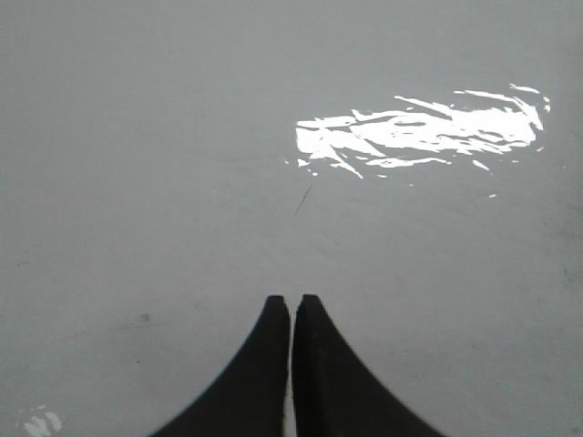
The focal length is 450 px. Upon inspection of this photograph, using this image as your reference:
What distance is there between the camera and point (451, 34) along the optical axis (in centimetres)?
24.7

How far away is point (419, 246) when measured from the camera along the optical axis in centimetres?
20.5

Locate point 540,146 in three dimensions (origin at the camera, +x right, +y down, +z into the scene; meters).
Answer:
(0.122, -0.027, 0.223)

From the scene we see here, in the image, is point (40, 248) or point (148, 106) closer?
point (40, 248)

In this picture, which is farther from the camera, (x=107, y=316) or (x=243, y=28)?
(x=243, y=28)

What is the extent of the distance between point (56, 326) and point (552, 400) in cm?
20.6

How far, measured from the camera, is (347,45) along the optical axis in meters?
0.245

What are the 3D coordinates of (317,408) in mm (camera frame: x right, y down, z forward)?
(4, 32, 69)

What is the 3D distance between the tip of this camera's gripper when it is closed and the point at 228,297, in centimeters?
8.6

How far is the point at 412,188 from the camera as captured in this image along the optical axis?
8.50 inches

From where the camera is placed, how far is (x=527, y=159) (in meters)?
0.221

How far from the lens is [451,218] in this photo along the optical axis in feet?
0.689

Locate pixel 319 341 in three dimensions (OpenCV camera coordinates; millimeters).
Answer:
(5, 28, 89)

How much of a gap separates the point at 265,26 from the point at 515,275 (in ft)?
0.585

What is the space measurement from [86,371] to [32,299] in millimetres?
41

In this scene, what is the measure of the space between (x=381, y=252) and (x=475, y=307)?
0.045m

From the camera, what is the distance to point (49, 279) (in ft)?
0.656

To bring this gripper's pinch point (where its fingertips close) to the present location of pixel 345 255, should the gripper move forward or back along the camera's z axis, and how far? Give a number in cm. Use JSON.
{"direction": "forward", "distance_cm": 8.8}

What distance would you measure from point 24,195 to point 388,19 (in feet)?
0.682

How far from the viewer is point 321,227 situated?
20.9 cm

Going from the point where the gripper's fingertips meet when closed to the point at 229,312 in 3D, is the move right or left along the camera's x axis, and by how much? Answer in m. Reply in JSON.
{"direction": "left", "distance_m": 0.027}

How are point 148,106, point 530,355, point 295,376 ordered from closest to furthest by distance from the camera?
point 295,376
point 530,355
point 148,106

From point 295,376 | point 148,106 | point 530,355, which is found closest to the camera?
point 295,376

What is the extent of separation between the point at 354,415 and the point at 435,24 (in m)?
0.234

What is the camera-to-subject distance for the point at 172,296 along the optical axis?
197mm

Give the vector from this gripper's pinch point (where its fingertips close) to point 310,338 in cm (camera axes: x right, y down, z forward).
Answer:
(0.4, -0.5, -2.6)
